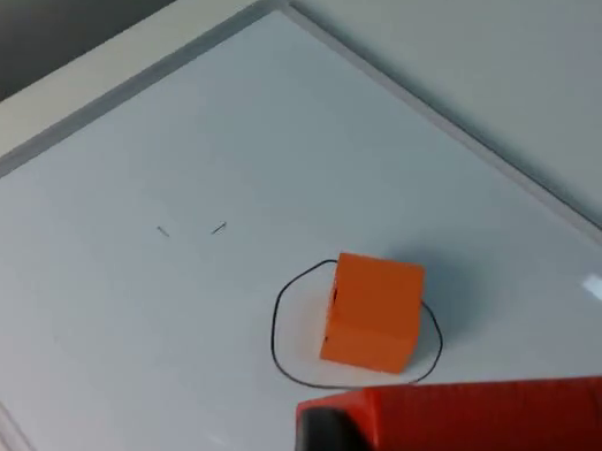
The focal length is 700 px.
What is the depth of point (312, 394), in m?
0.432
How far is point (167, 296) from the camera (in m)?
0.469
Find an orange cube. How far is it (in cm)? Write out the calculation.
Position in the image: (373, 325)
Edges: (365, 366), (384, 260)
Size in pixels = sqrt((384 - 365)^2 + (366 - 260)^2) = 108 px
Physical size ≈ 6.6 cm
Depth = focal length * physical size / size in pixels = 700 * 6.6 / 108 = 42.8 cm
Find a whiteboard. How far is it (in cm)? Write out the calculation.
Position in the image: (74, 278)
Edges: (7, 444), (488, 150)
Size in pixels = sqrt((488 - 7)^2 + (444 - 150)^2) = 564 px
Physical size ≈ 39.2 cm
Depth = focal length * physical size / size in pixels = 700 * 39.2 / 564 = 48.7 cm
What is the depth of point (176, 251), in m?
0.487
